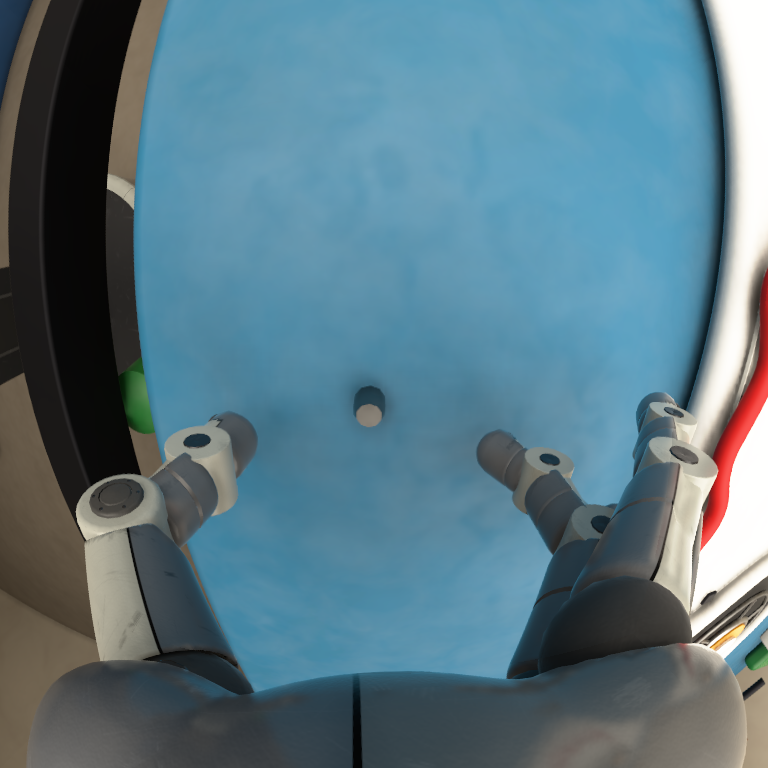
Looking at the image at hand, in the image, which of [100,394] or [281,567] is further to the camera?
[100,394]

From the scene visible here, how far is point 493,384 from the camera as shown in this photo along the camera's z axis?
18.5 centimetres

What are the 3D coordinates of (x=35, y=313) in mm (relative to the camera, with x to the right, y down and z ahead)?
(-255, -52, 181)

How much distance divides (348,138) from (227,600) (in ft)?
1.09

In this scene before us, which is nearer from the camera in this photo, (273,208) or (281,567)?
(273,208)

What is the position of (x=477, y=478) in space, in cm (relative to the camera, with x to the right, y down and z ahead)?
(5.5, 5.5, 20.6)

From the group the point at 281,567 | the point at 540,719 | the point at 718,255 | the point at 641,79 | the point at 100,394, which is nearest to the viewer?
the point at 540,719

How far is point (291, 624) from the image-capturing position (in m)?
0.26

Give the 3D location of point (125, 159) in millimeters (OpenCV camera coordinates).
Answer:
(-726, -630, 721)

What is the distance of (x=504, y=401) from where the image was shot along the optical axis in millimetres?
189

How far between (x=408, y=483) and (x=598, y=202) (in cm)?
18.6

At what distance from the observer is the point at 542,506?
11.6cm

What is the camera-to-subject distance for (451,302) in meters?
0.17

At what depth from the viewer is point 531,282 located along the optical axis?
0.17m

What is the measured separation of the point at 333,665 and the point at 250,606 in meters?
0.12

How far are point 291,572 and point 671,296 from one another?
12.11 inches

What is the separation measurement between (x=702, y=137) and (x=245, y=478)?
355 mm

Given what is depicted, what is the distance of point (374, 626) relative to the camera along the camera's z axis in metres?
0.26

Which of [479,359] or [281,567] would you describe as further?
[281,567]

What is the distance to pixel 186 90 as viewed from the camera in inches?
4.92

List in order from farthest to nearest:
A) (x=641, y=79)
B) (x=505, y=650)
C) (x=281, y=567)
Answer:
(x=505, y=650)
(x=281, y=567)
(x=641, y=79)

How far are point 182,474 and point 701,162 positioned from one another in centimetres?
30.6

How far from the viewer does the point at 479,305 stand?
0.558 ft
